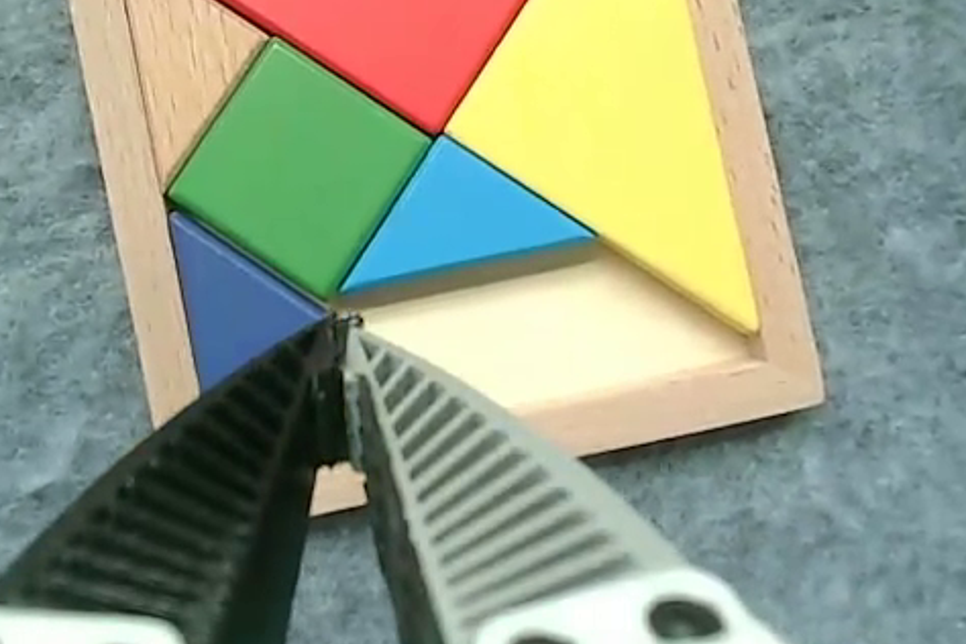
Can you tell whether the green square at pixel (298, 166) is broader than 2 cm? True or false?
true
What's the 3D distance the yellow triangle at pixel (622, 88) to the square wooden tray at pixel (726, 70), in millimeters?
19 mm
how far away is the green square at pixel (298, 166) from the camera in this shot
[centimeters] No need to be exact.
17 cm
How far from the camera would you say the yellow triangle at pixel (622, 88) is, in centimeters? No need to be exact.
17 cm
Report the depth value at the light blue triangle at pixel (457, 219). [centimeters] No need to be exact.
17 cm
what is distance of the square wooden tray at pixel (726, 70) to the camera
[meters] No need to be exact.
0.17 m
